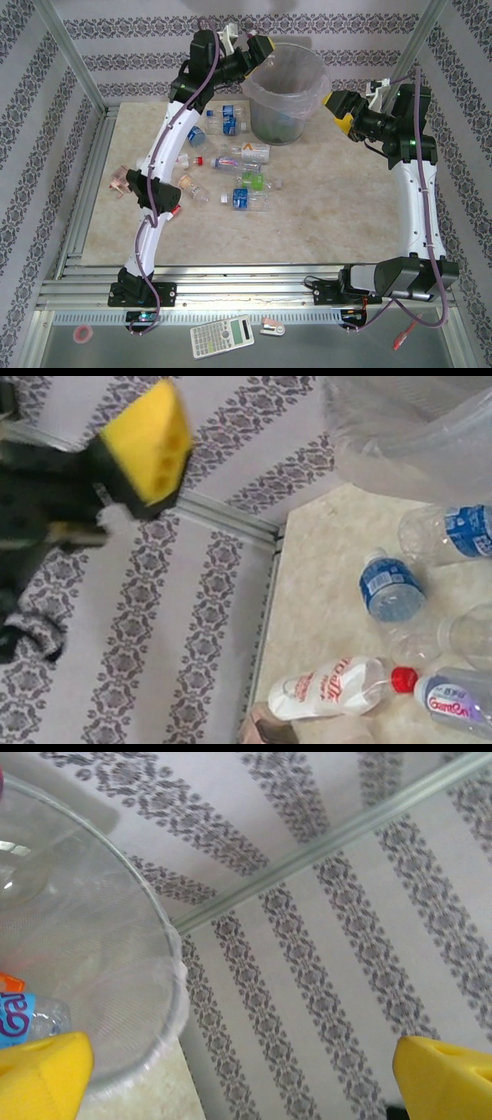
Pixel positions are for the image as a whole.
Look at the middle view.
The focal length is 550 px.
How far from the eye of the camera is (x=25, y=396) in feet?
2.686

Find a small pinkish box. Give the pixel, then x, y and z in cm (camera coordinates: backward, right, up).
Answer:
(273, 743), at (-73.7, 3.8, -25.0)

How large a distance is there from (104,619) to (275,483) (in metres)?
0.360

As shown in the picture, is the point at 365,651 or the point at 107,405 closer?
the point at 365,651

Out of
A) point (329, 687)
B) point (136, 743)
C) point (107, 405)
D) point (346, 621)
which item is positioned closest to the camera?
point (329, 687)

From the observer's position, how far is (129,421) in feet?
1.026

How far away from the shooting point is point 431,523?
57.4 centimetres

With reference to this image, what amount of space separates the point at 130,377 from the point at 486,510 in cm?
47.6

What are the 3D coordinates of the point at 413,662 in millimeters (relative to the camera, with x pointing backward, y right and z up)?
(-607, 190, -116)

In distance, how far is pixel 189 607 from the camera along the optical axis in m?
0.992

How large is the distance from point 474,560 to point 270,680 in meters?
0.417

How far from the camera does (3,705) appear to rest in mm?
826

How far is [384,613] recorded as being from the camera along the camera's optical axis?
0.613 meters

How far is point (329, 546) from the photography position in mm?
851

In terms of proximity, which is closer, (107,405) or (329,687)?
(329,687)

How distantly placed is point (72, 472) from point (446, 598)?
1.414 feet

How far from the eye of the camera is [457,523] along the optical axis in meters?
0.527

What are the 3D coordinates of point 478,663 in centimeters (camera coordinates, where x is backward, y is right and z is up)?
(-47.6, 20.9, -9.3)
